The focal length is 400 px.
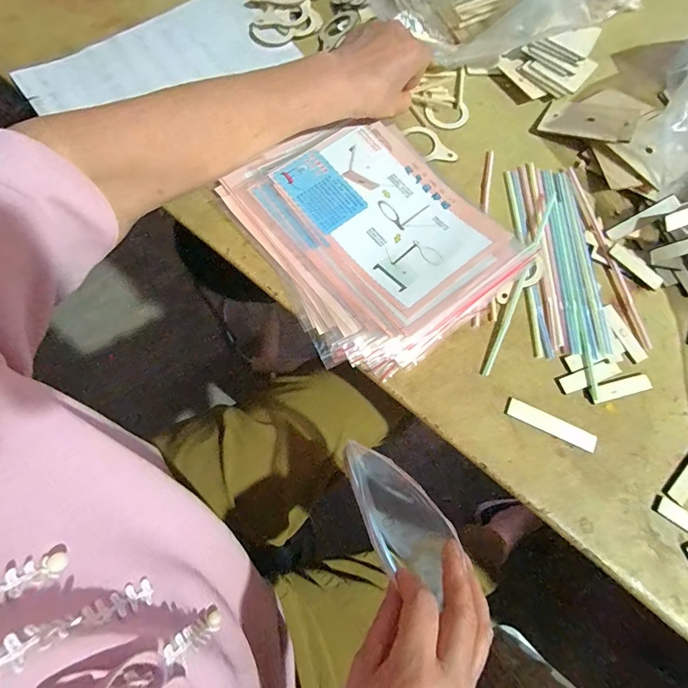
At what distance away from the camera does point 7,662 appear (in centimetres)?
16.8

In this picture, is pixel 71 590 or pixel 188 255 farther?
pixel 188 255

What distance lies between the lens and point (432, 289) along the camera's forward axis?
1.190 ft

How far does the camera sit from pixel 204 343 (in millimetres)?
1099

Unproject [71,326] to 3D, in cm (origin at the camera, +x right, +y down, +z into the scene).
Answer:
(-76.6, -5.0, 111.3)

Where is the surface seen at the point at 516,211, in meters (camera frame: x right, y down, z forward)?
(0.179, -0.138, 0.412)

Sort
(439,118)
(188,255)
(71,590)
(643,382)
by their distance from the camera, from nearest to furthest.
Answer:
(71,590) → (643,382) → (439,118) → (188,255)

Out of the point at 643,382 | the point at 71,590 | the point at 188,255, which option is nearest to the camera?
the point at 71,590

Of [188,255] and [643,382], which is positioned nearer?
[643,382]

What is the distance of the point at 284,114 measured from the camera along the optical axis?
1.082ft

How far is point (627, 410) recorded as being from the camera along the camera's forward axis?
1.173 ft

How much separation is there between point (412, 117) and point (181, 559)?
0.488 metres

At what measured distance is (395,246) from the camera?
1.281 ft

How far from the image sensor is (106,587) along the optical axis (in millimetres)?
245

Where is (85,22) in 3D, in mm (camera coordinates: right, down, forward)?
(-300, -373, 460)

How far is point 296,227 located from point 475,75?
29.5cm

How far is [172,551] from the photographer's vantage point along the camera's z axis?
0.308 m

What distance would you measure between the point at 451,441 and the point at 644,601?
19.1 centimetres

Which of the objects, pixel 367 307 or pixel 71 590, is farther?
pixel 367 307

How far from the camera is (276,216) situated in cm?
39.5

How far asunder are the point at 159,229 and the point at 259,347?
0.441m

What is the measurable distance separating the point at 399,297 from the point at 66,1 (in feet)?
1.801

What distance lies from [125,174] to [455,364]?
308mm
